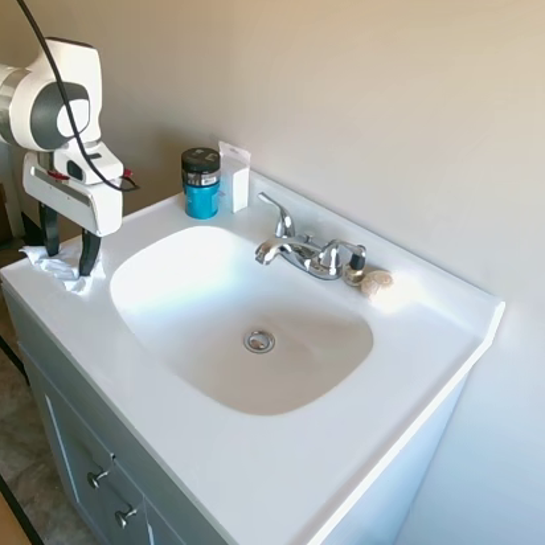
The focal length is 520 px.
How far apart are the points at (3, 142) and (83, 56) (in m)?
0.15
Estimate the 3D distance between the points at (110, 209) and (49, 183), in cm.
12.5
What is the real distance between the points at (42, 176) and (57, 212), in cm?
6.6
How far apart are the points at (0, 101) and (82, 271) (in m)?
0.30
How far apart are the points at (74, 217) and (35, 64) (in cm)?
22.6
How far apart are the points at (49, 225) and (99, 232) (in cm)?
14.3
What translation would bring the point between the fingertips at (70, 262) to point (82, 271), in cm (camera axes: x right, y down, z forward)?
3.0, 1.2, -3.7
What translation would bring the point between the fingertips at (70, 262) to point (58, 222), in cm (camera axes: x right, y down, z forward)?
-2.0, -6.4, 0.1
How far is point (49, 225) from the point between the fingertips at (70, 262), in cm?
6.8
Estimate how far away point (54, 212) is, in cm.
83.2
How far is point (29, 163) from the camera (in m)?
0.81
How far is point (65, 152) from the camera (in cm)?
71.5
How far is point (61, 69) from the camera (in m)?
0.65
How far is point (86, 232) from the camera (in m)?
0.77
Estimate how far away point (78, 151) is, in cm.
72.3
